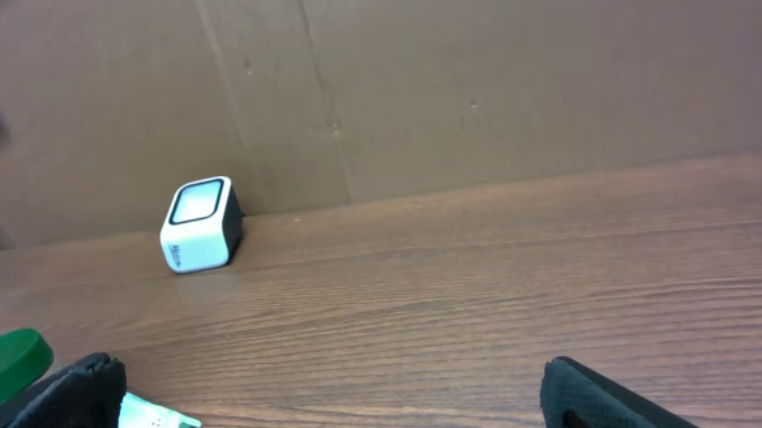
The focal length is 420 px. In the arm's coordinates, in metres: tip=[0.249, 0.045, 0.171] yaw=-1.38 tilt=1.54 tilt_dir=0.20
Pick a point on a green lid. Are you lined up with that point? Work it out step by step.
Green lid: at (7, 364)
Where the gripper would land if lowered straight down: below the image
Gap right in the image ~ -0.287 m
Gap up in the image ~ 0.166 m
Image right, in the arm's axes = (cos(yaw), sin(yaw)) = (cos(-1.38), sin(-1.38)) = (0.190, -0.982)
Image up, in the arm's axes = (-sin(yaw), cos(yaw)) = (0.982, 0.190)
Move = gap right * image right + gap up * image up = -0.287 * (0.190, -0.982) + 0.166 * (0.982, 0.190) = (0.108, 0.313) m
New position = tip + move = (0.249, 0.045) + (0.108, 0.313) = (0.357, 0.358) m
Length of the move = sqrt(0.108**2 + 0.313**2) = 0.331 m
Lined up (within 0.02 m)? 0.331 >= 0.02, so no
